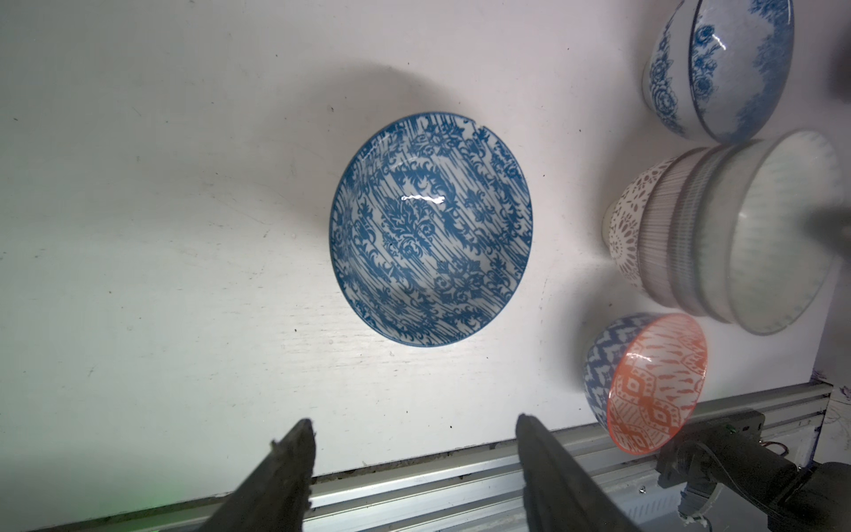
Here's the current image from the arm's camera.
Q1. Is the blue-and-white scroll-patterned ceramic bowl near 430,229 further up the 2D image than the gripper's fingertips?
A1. Yes.

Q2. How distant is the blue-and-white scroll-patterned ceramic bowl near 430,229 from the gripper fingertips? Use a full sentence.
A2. The distance from the fingertips to the blue-and-white scroll-patterned ceramic bowl near 430,229 is 13.5 cm.

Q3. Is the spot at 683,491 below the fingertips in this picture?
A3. Yes.

